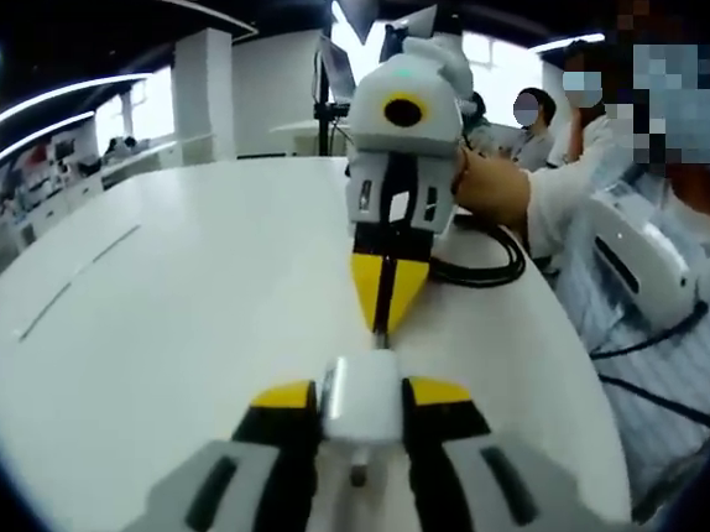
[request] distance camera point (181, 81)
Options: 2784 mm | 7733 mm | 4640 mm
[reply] 2784 mm
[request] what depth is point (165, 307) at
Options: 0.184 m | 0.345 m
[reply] 0.184 m
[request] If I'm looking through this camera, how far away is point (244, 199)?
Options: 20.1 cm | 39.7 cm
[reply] 39.7 cm
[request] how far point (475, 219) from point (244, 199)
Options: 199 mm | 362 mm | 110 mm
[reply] 362 mm
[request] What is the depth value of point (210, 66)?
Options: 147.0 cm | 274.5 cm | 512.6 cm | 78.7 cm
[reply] 274.5 cm
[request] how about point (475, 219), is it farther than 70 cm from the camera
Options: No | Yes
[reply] No
